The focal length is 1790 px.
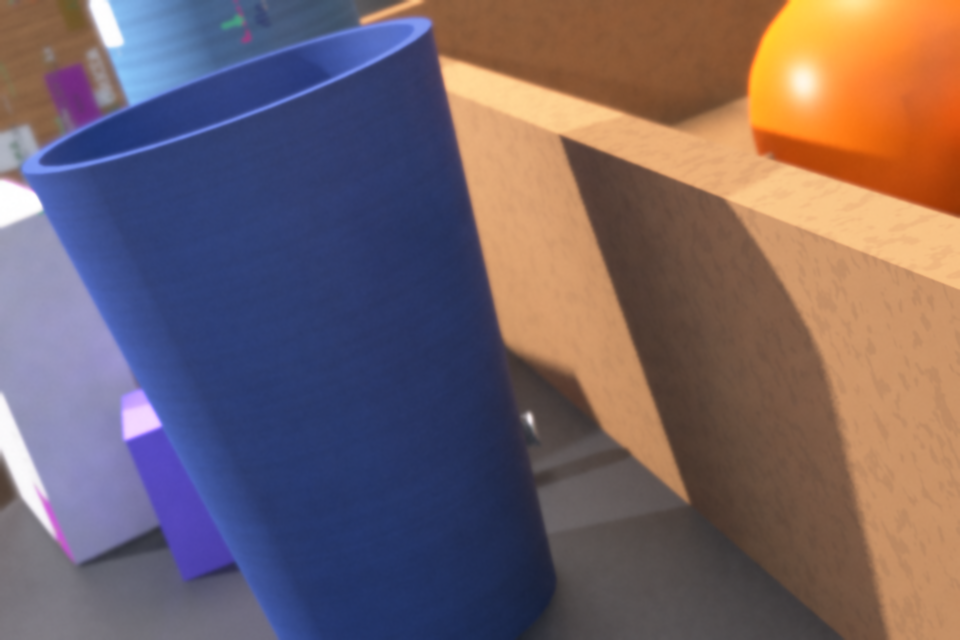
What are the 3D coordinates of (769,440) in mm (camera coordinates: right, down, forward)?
(45, 19, 276)

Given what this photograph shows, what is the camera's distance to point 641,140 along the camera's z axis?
0.992 ft

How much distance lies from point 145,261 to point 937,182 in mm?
187

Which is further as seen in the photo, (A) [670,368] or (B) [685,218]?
(A) [670,368]

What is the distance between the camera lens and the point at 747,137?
1.924 ft

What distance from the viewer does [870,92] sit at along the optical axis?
385 millimetres

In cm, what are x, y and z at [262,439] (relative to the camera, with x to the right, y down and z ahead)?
(-3.5, 2.0, 29.2)

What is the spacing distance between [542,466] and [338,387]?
0.106 meters

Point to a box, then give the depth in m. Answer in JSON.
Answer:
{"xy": [63, 392], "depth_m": 0.414}

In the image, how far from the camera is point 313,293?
282mm

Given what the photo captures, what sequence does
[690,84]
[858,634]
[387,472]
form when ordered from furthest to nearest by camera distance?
1. [690,84]
2. [387,472]
3. [858,634]

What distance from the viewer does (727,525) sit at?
321mm

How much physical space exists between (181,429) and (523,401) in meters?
0.141

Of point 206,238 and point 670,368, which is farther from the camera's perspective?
point 670,368

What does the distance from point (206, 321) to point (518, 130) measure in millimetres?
100

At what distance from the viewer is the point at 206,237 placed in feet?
0.908

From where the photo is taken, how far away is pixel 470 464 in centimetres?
30.3

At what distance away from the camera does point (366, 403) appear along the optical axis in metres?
0.290
